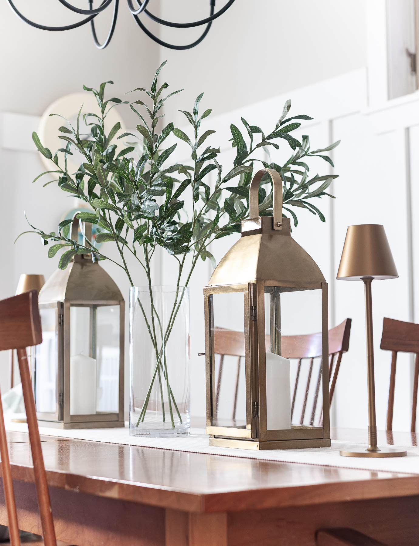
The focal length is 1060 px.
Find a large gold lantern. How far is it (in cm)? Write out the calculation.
Pixel: (267, 335)
Edges: (263, 169), (271, 449)
Apparent size = sqrt((271 - 263)^2 + (449 - 169)^2) = 280 px
Physical size ≈ 47.2 cm
Depth = focal length * physical size / apparent size = 1060 * 47.2 / 280 = 178.7 cm
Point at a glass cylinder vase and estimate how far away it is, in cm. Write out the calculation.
Pixel: (159, 361)
Edges: (159, 286), (160, 436)
Apparent size = sqrt((160 - 159)^2 + (436 - 286)^2) = 150 px
Physical size ≈ 27.9 cm
Depth = focal length * physical size / apparent size = 1060 * 27.9 / 150 = 197.2 cm
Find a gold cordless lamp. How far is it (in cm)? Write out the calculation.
Pixel: (369, 268)
Edges: (365, 224), (373, 456)
Apparent size = sqrt((373 - 365)^2 + (456 - 224)^2) = 232 px
Physical size ≈ 36.7 cm
Depth = focal length * physical size / apparent size = 1060 * 36.7 / 232 = 167.7 cm
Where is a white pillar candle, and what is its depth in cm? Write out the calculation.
Pixel: (278, 392)
Edges: (276, 354), (279, 429)
Apparent size = sqrt((279 - 276)^2 + (429 - 354)^2) = 75 px
Physical size ≈ 12.5 cm
Depth = focal length * physical size / apparent size = 1060 * 12.5 / 75 = 176.7 cm
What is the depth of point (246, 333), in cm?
175.0
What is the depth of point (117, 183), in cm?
206.9
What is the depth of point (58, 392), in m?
2.21
